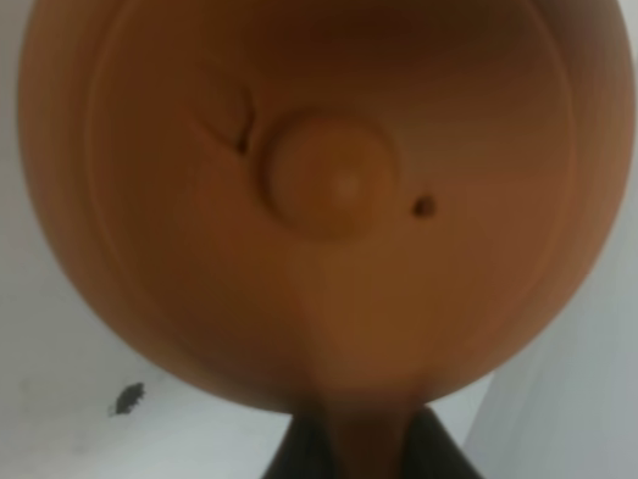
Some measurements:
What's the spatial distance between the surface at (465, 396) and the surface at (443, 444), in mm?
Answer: approx 334 mm
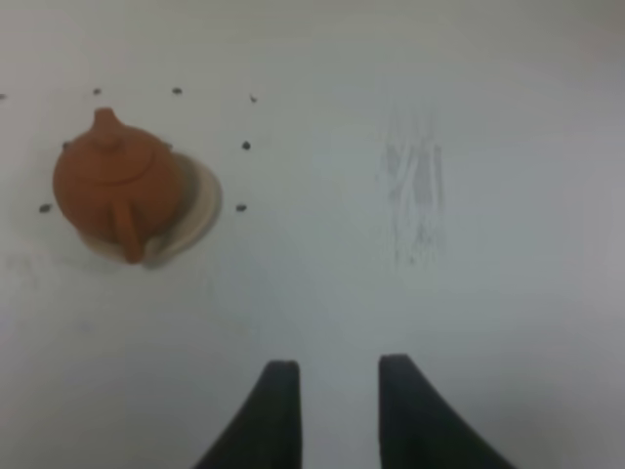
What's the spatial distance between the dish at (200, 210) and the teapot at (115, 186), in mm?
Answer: approx 75 mm
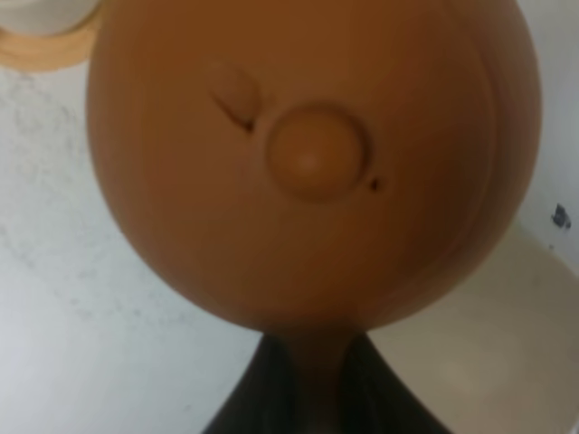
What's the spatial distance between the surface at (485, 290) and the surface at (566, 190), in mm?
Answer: approx 63 mm
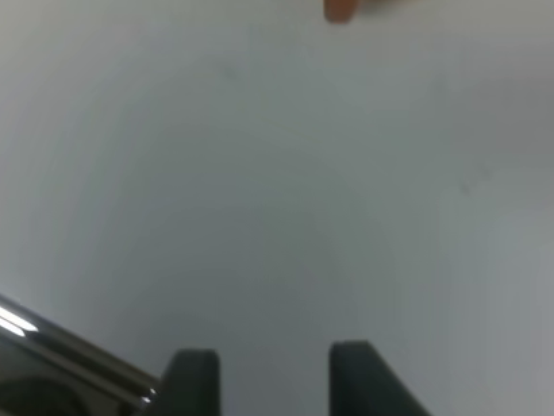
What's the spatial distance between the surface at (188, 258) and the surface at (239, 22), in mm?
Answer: approx 105 mm
